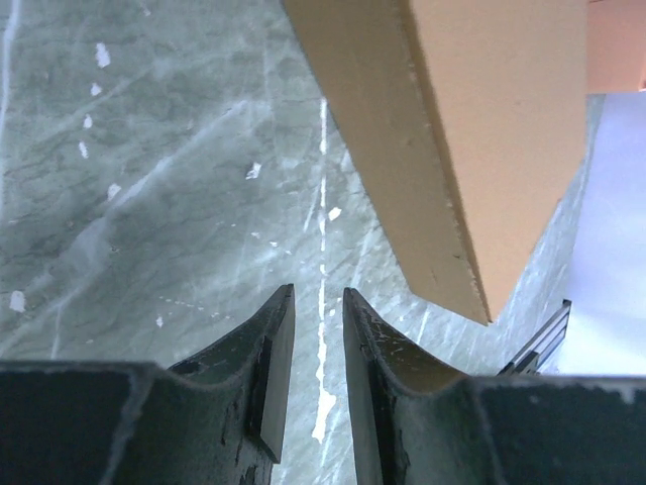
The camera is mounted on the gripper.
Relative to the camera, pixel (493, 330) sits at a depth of 17.8 inches.
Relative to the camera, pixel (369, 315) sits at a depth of 4.4 inches.
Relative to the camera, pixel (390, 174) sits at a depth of 8.1 inches.
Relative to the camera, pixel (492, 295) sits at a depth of 9.6 inches.
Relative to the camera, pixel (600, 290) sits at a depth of 27.1 inches.
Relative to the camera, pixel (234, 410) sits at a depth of 2.5 inches.
